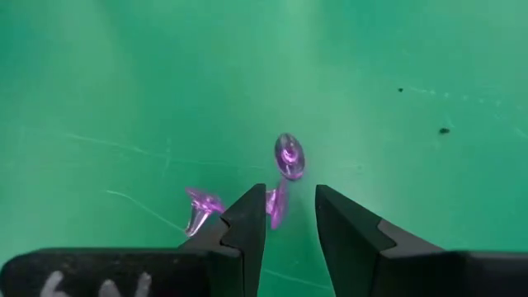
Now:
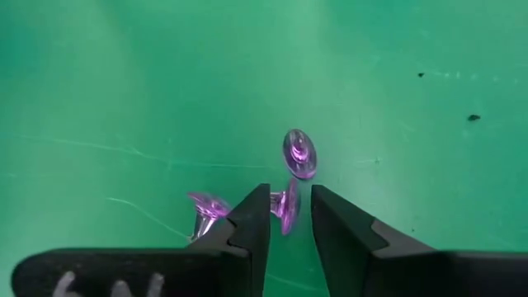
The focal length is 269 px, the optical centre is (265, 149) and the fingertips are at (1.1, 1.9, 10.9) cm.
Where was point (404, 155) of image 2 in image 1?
[383, 161]
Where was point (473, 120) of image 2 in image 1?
[443, 133]
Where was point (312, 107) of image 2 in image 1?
[301, 114]
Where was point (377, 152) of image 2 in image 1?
[359, 157]
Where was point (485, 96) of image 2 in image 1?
[454, 112]
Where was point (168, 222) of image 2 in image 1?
[165, 216]
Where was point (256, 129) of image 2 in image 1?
[250, 131]
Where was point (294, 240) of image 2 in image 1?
[281, 233]
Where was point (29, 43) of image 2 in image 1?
[27, 40]
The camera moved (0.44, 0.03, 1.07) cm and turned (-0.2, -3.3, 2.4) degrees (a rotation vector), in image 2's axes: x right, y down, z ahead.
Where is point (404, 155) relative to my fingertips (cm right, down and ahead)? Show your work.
Same point in image 1: (383, 161)
Lens distortion: small
Corrected for the turn = (383, 161) rotated by (0.2, 3.3, -2.4) degrees = (402, 155)
Shift in x = 402 − 404 = -2 px, too small to triangulate
Estimated depth ≈ 12.4 cm
Right of the camera = (x − centre x) × depth / focal length = (404 − 265) × 12.4 / 269 = 6.4 cm
Down from the camera = (y − centre y) × depth / focal length = (155 − 149) × 12.4 / 269 = 0.3 cm
From the fingertips = (right, down, depth) − fingertips = (6.4, 0.3, 12.4) − (1.1, 1.9, 10.9) = (5.3, -1.6, 1.5) cm
Between the fingers? no
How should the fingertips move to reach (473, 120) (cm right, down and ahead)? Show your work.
Same point in image 1: (443, 133)
Lens distortion: small
Corrected for the turn = (443, 133) rotated by (0.2, 3.3, -2.4) degrees = (465, 123)
Shift in x = 465 − 473 = -8 px, too small to triangulate
Estimated depth ≈ 12.5 cm
Right of the camera = (x − centre x) × depth / focal length = (473 − 265) × 12.5 / 269 = 9.7 cm
Down from the camera = (y − centre y) × depth / focal length = (120 − 149) × 12.5 / 269 = -1.3 cm
From the fingertips = (right, down, depth) − fingertips = (9.7, -1.3, 12.5) − (1.1, 1.9, 10.9) = (8.6, -3.2, 1.6) cm
Between the fingers? no
